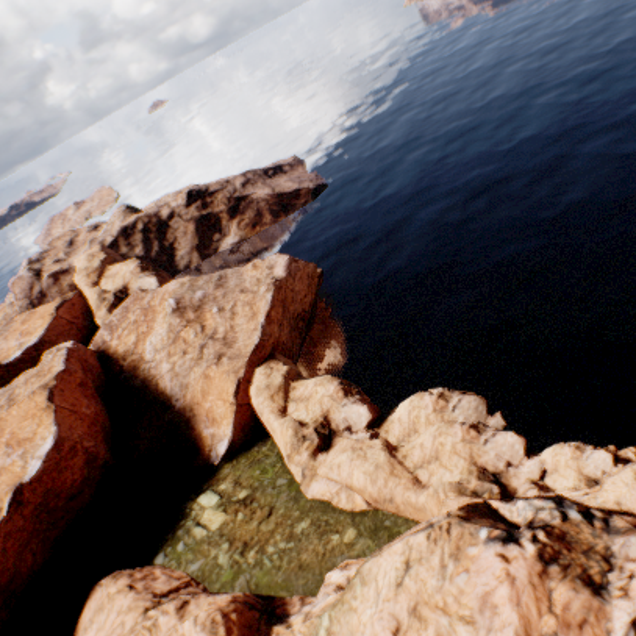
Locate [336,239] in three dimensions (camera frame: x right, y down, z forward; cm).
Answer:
(290, -1039, 6866)

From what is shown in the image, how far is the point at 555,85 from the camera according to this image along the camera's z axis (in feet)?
242

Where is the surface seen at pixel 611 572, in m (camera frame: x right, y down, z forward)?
(11.00, 9.54, 16.94)

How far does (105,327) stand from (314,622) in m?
49.8

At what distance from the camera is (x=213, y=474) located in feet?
136

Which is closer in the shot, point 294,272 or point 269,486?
point 269,486

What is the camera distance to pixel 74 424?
42.7m

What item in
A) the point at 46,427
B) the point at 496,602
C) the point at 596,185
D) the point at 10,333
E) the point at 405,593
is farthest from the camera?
the point at 10,333

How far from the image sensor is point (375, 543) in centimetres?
2877

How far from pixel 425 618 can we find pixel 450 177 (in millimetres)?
59248

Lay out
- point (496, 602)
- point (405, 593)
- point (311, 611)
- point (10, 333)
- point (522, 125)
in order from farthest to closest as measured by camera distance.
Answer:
1. point (10, 333)
2. point (522, 125)
3. point (311, 611)
4. point (405, 593)
5. point (496, 602)

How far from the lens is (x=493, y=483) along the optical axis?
2700cm

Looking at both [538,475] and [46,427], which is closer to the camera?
[538,475]

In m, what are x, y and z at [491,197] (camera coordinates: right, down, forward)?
(20.67, -14.10, 58.04)

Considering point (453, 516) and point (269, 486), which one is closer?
point (453, 516)

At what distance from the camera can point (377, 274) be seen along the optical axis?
5707 centimetres

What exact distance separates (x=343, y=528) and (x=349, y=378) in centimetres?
1675

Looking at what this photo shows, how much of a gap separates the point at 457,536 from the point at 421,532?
6.42ft

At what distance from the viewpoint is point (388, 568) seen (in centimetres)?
2071

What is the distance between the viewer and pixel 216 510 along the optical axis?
37264 mm

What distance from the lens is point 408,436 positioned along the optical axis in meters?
35.9

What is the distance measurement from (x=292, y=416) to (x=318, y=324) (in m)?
17.0

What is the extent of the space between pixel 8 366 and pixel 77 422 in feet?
90.7
